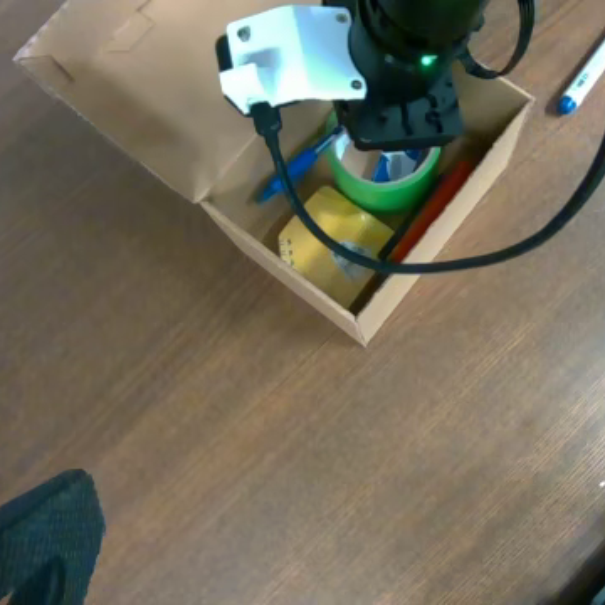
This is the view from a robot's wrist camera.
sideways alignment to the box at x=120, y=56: 17.6 cm left
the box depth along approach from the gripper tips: 34.3 cm
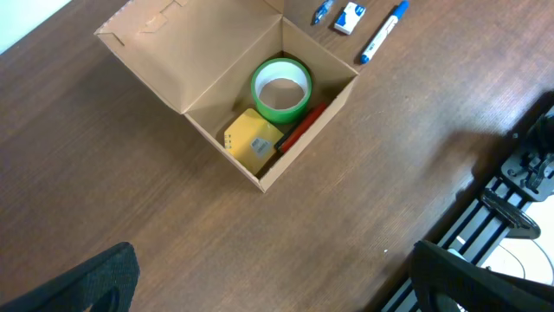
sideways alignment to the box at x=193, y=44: 11.3 cm left
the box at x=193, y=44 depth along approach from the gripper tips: 33.3 cm
